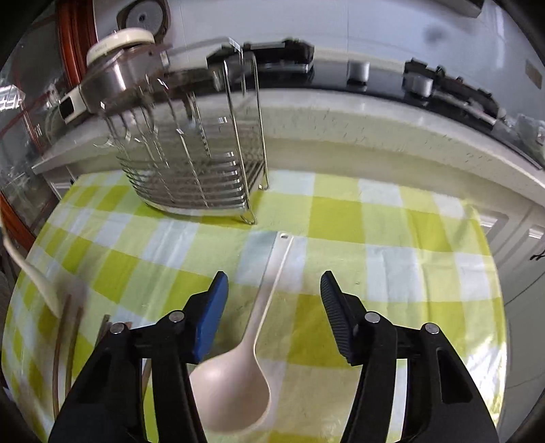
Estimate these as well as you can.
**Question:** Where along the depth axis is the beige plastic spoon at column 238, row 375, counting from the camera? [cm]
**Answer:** About 12 centimetres.

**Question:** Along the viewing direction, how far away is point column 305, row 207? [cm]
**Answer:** About 22 centimetres.

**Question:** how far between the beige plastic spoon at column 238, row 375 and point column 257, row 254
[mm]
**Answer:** About 107 millimetres.

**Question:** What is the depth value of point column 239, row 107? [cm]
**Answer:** About 17 centimetres.

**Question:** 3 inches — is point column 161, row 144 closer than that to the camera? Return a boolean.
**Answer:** False

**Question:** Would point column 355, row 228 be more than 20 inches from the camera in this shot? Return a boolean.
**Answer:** False

